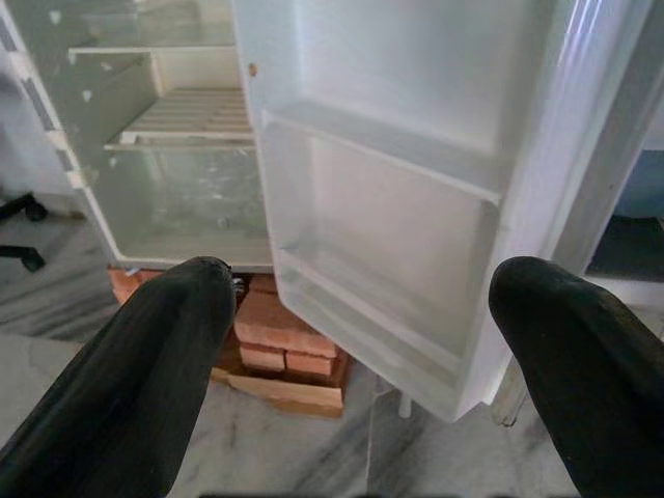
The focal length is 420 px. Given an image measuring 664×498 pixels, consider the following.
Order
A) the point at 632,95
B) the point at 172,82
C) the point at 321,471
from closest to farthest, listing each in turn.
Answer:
the point at 632,95
the point at 321,471
the point at 172,82

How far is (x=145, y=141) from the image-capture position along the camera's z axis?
0.813 metres

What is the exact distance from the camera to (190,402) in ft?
0.258

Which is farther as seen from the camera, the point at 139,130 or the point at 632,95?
the point at 139,130

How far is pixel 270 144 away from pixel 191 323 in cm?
48.9

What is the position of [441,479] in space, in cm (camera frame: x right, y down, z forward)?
(19.5, 42.5, 76.7)

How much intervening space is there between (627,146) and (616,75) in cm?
5.5

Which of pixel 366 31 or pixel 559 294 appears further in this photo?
pixel 366 31

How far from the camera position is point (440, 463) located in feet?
2.589

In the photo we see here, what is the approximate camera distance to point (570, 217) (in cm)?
38.5

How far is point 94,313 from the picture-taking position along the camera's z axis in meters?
1.108

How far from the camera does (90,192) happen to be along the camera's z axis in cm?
79.5

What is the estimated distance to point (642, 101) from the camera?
0.303 meters

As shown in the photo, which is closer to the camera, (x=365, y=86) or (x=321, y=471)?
(x=365, y=86)

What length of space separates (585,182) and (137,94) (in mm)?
893

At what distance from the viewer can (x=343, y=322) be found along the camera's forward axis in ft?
2.021

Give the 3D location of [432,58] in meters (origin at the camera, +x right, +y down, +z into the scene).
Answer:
(0.094, -0.183, 0.404)

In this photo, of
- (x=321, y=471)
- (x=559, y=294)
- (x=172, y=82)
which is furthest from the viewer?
(x=172, y=82)

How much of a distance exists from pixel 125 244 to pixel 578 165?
0.858 m

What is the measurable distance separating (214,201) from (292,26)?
1.663ft

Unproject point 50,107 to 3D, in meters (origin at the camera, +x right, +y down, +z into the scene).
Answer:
(-0.469, -0.232, 0.688)

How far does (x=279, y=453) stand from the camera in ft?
2.681

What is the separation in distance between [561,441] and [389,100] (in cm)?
44.0
